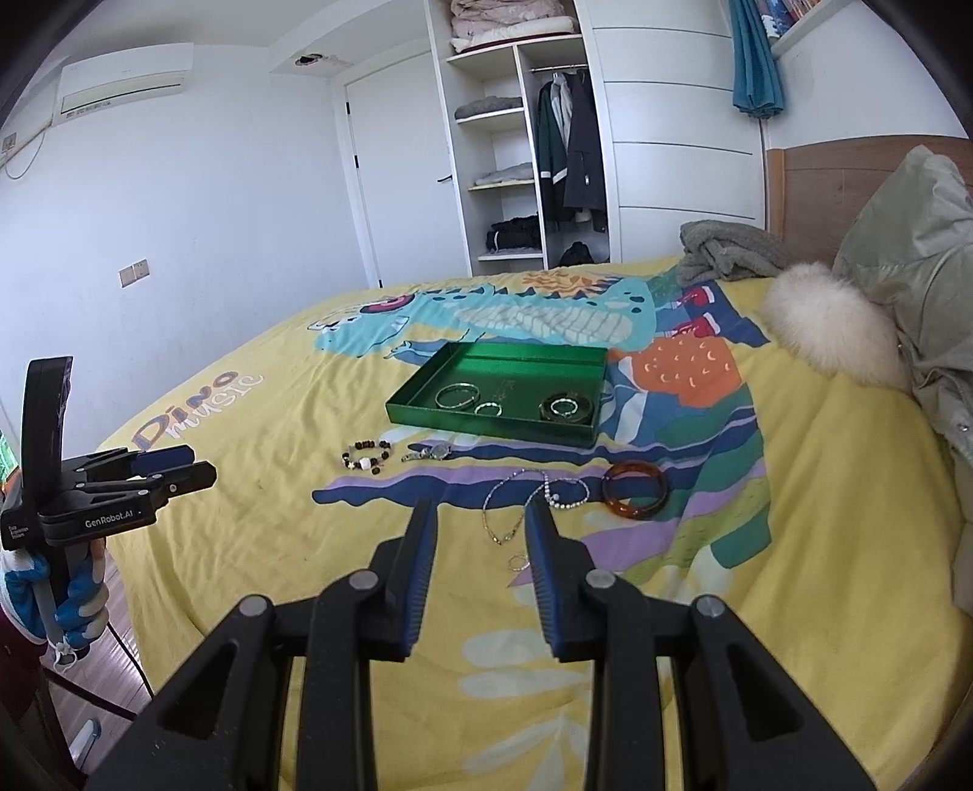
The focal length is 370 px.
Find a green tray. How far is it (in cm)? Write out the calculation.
Location: (515, 375)
Edge pixels: (412, 376), (600, 399)
Span in the image = √((600 - 412)² + (399 - 376)²) = 189 px
Physical span ≈ 30.8 cm
Distance from the camera = focal length · physical span / span in the image = 370 · 30.8 / 189 = 60.3 cm
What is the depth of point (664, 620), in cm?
6.3
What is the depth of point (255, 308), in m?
1.87
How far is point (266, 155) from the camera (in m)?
1.64
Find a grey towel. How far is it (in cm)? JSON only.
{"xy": [494, 103], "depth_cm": 134.5}
